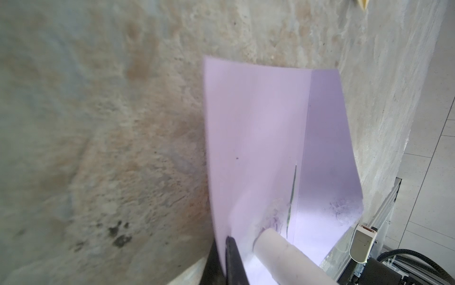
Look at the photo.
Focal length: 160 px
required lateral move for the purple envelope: right
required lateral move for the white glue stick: right
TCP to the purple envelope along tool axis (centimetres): 3.5
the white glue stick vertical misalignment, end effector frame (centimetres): down 1.6
